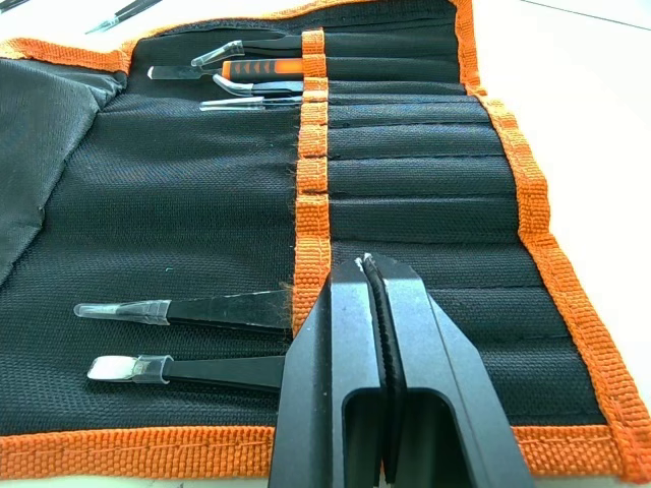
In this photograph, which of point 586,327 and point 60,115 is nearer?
point 586,327

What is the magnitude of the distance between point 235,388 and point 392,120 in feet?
0.357

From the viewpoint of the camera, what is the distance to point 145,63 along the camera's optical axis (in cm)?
18.9

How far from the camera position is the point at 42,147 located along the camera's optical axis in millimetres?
143

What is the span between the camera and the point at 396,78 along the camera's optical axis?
0.569ft

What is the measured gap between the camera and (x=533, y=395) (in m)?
0.088

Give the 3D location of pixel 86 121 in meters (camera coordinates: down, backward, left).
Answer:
(-0.048, -0.157, 0.095)

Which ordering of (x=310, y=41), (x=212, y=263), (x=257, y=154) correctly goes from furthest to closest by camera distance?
(x=310, y=41), (x=257, y=154), (x=212, y=263)

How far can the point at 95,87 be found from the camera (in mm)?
169

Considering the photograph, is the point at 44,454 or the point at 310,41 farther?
the point at 310,41

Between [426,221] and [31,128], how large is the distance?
0.483 ft

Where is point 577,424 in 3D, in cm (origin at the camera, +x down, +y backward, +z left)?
(3.9, -8.3, -5.4)

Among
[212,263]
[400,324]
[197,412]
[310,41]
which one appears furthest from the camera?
[310,41]

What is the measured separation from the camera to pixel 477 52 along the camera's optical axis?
179 mm

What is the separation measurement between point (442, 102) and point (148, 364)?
0.453 ft

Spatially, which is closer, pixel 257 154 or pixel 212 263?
pixel 212 263

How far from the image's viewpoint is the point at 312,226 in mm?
118

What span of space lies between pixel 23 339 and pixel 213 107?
10.8 centimetres

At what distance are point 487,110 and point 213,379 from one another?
5.24 inches

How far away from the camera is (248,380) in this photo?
9.2 cm

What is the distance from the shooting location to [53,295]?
0.110 m

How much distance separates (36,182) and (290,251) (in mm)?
95

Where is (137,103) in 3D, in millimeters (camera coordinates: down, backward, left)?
(-60, -171, 81)
